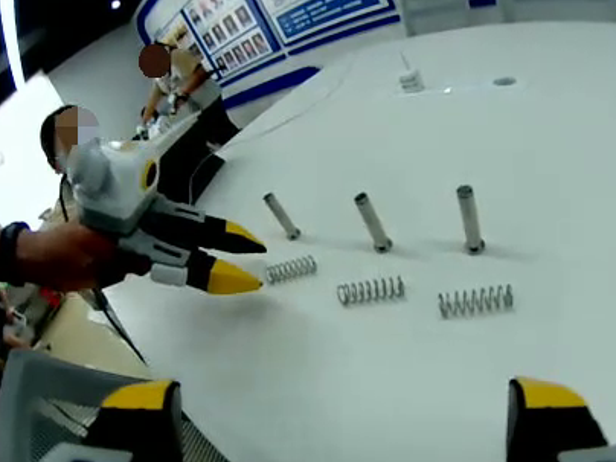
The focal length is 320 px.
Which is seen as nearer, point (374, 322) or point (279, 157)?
point (374, 322)

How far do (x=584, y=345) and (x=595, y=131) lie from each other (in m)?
0.265

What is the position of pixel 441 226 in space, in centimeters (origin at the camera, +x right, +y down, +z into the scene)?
(11.6, -0.4, 26.4)

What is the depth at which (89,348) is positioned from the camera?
1.796 m

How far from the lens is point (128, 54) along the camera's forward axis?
3693 mm

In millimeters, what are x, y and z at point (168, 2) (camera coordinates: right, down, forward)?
(-1808, -2769, 2927)

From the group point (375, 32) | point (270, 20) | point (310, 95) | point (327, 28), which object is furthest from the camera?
point (270, 20)

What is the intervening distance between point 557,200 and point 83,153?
15.21 inches

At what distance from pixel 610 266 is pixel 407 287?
16.0 centimetres

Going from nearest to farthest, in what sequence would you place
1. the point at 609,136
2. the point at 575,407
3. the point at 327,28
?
the point at 575,407 < the point at 609,136 < the point at 327,28

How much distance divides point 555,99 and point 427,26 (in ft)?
5.639

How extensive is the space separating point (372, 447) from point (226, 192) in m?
0.495

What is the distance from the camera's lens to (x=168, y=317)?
36.7 cm

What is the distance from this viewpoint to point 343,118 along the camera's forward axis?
57.5 centimetres

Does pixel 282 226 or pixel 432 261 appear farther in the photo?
pixel 282 226

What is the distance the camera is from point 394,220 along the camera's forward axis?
300 millimetres

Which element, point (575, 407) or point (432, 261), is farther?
point (432, 261)

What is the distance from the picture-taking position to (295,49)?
2638mm

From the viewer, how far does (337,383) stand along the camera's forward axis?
204 millimetres

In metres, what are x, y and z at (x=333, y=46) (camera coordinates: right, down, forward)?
(0.174, -1.568, 2.404)

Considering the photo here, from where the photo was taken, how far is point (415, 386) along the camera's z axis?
0.576 feet

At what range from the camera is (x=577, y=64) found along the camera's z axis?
360mm

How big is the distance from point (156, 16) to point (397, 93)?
4339 mm
